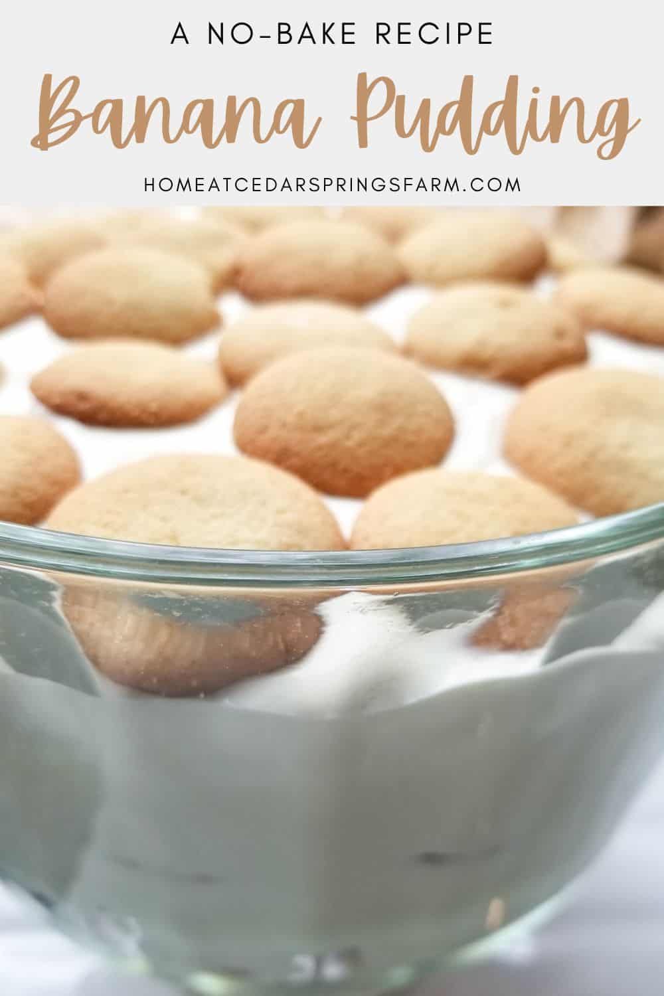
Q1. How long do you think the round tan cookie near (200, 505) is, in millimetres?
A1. That's around 37 millimetres.

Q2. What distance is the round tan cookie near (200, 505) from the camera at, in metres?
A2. Depth: 0.228 metres.

